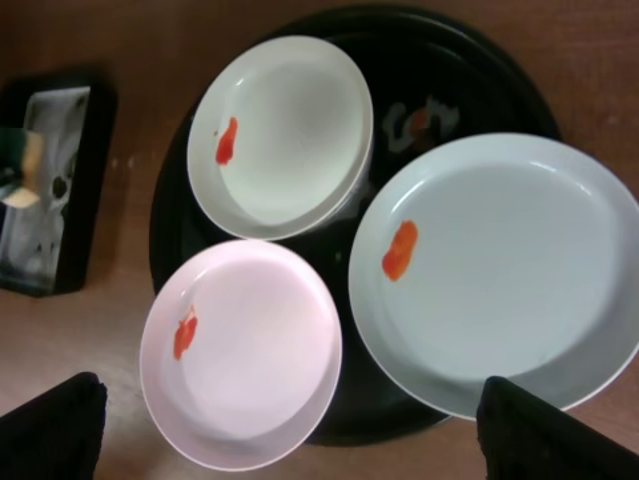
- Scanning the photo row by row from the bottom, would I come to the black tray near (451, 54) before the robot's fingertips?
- No.
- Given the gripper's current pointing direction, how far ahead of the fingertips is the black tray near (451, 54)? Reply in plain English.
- That'd be 29.7 cm.
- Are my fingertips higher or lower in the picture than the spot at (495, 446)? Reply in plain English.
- In the picture, the fingertips appear higher than the spot at (495, 446).
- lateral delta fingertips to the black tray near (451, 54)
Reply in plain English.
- Roughly 12.6 cm to the right.
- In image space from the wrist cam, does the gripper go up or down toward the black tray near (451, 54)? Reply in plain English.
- Shift up.
